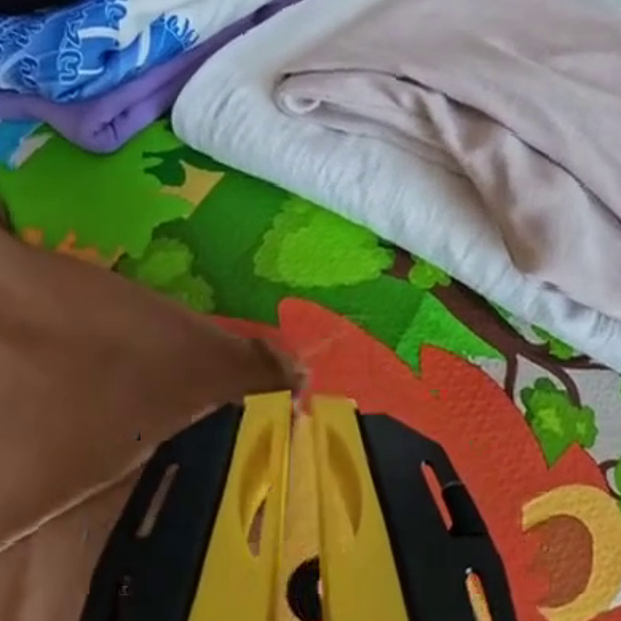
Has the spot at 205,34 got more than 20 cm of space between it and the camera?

yes

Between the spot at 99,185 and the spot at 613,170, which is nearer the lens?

the spot at 613,170

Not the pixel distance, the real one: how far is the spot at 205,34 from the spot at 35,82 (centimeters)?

approx. 13.6 cm

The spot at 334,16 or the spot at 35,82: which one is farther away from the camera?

the spot at 334,16

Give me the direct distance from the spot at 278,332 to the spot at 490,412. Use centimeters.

approx. 12.8 cm

